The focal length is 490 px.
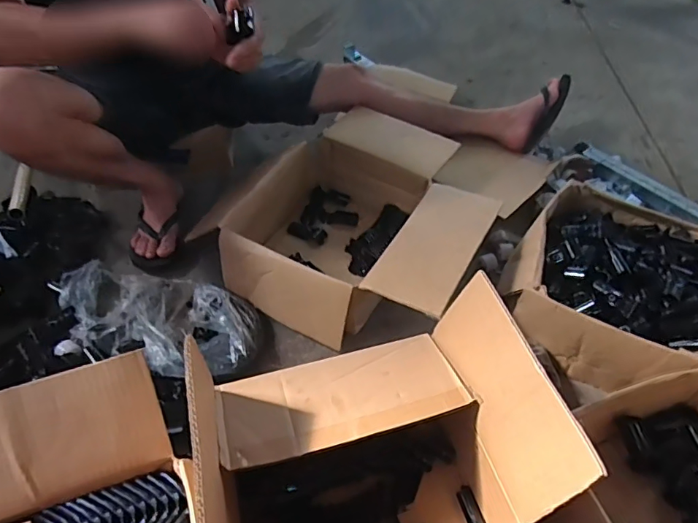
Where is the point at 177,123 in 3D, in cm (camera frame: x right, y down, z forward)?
(-35.7, -28.8, 102.1)

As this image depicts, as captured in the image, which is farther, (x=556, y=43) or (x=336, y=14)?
(x=336, y=14)

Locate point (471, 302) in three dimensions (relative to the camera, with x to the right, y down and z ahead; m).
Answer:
(0.155, 0.051, 0.621)

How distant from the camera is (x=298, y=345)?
852mm

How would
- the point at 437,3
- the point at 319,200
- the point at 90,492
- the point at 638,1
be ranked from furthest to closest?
the point at 437,3, the point at 638,1, the point at 319,200, the point at 90,492

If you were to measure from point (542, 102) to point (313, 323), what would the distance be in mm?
752

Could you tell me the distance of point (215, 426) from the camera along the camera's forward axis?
1.881 ft

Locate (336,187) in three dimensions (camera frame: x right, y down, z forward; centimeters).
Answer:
(-2.7, -16.5, 109.3)

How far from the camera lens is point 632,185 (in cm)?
106.3

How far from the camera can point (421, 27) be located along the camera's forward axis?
167.3 centimetres

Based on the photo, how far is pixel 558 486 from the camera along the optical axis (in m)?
0.499

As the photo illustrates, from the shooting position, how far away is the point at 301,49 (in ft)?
5.183

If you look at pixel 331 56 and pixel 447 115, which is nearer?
pixel 447 115

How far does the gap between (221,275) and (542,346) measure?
1.886ft

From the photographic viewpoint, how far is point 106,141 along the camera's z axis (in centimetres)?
80.5

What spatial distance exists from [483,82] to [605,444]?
1067 millimetres

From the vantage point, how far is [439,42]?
160.3cm

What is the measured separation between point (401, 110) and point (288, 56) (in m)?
0.599

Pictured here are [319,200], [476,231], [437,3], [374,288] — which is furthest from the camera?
[437,3]

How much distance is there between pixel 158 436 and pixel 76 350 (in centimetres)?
34.3

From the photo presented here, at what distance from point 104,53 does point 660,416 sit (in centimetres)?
104.8

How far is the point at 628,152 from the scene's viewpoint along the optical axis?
122.2 centimetres

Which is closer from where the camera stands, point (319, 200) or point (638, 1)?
point (319, 200)
